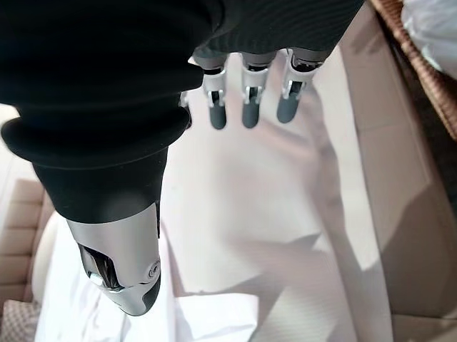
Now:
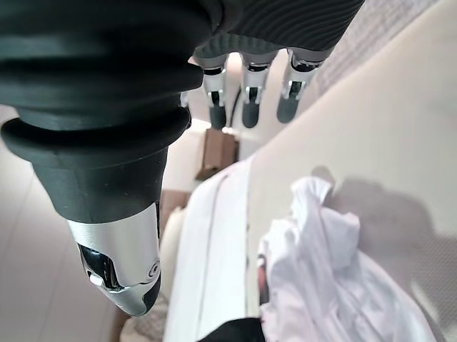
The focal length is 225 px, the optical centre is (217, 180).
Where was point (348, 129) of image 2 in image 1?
hidden
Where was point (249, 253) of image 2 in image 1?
hidden
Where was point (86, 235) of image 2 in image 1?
on the gripper
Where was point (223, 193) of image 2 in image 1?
hidden
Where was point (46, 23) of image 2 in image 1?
on the gripper
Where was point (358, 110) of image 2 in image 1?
hidden
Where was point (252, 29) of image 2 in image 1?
on the gripper
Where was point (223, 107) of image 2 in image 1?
on the gripper
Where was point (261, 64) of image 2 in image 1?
on the gripper
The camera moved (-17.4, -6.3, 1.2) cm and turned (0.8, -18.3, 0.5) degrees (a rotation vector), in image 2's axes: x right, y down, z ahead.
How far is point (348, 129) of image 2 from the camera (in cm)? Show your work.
Match in image 1: hidden, so can't triangulate
Depth by eye ~ 37.9 cm
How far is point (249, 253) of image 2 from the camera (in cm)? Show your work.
Match in image 1: hidden, so can't triangulate
Depth by eye ~ 55.1 cm
